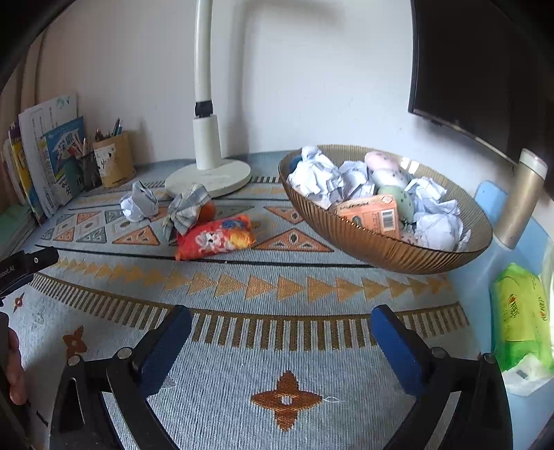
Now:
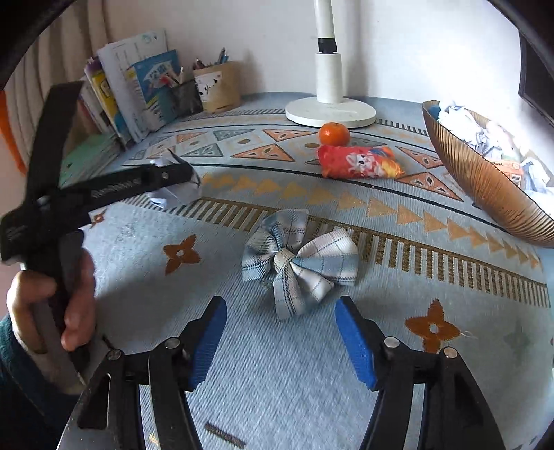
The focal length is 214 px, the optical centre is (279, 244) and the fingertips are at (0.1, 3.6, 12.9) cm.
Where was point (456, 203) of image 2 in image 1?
[323, 256]
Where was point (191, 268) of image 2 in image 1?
[82, 356]
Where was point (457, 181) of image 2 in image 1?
[320, 233]
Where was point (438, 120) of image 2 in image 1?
[289, 177]
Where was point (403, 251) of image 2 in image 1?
[249, 328]
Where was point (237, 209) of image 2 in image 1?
[110, 301]
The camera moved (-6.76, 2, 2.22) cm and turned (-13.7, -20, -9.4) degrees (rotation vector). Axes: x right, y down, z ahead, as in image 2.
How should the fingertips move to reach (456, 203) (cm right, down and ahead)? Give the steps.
In image 1: (323, 256)
Lens distortion: too large to triangulate
Depth by eye ≈ 16.4 cm
Right of the camera ≈ 18.5 cm
Down from the camera ≈ -4.3 cm
From the fingertips = (right, down, depth) - fingertips = (18.5, -4.3, 16.4) - (0.1, 3.6, 12.9) = (18.4, -7.9, 3.5) cm
Between the fingers? no
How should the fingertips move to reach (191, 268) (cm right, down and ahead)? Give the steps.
In image 1: (82, 356)
Lens distortion: too large to triangulate
Depth by eye ≈ 15.6 cm
Right of the camera ≈ -6.9 cm
Down from the camera ≈ 1.9 cm
From the fingertips = (right, down, depth) - fingertips = (-6.9, 1.9, 15.6) - (0.1, 3.6, 12.9) = (-7.0, -1.7, 2.7) cm
Between the fingers? no
